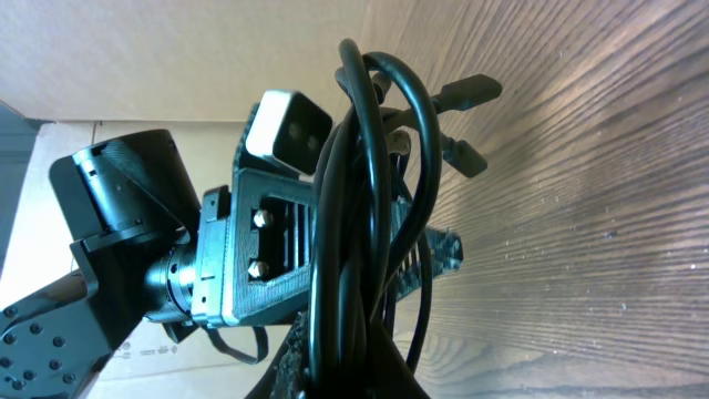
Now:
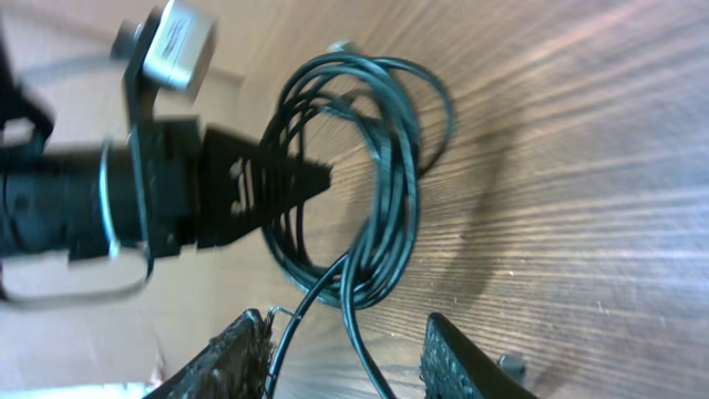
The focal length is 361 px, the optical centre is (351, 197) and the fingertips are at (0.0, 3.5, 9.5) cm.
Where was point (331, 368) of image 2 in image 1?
[492, 393]
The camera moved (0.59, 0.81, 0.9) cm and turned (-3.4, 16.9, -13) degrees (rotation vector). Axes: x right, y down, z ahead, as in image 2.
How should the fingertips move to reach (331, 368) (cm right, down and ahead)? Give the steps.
In image 1: (492, 393)
Lens distortion: small
Corrected for the turn = (492, 393) rotated by (3.4, -16.9, 13) degrees = (337, 370)
Parallax in x = 337 − 331 = 6 px, too small to triangulate
Depth ≈ 33.2 cm
Right of the camera = (x − centre x) × depth ÷ focal length = (331 − 351) × 33.2 ÷ 361 = -1.8 cm
Down from the camera = (y − centre y) × depth ÷ focal length = (368 − 197) × 33.2 ÷ 361 = 15.7 cm
From the fingertips = (right, down, depth) − fingertips = (-1.8, 15.7, 33.2) − (0.0, 3.5, 9.5) = (-1.8, 12.2, 23.7) cm
Would closing now pinch that exact spot? no
